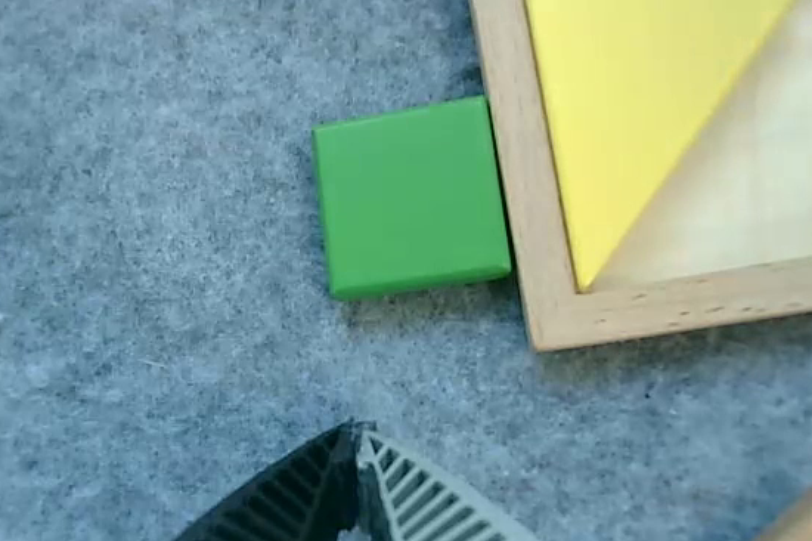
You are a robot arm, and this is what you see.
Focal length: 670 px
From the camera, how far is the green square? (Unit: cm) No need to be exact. The range from the camera to the green square is 12 cm.
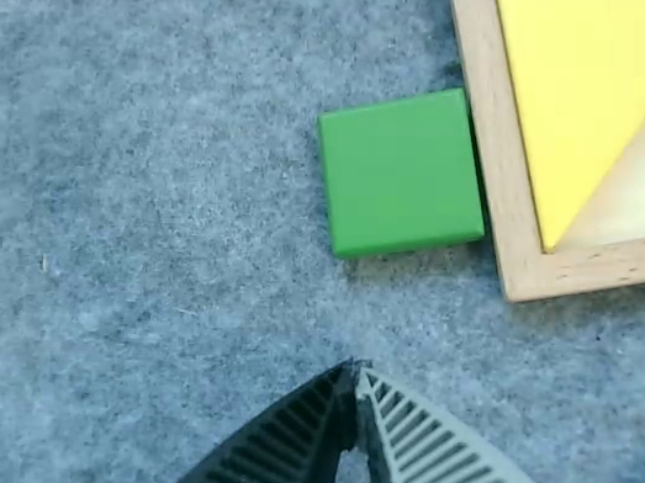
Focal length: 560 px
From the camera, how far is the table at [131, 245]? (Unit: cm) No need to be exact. The range from the camera to the table is 14 cm.
